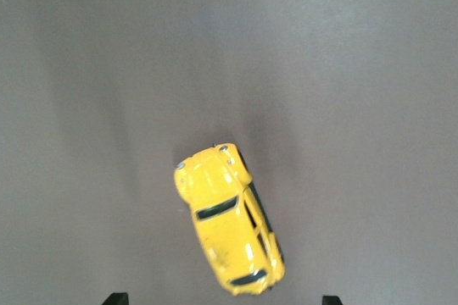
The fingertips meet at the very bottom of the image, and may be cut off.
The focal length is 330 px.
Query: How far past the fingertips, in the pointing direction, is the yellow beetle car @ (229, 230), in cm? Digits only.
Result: 4.1
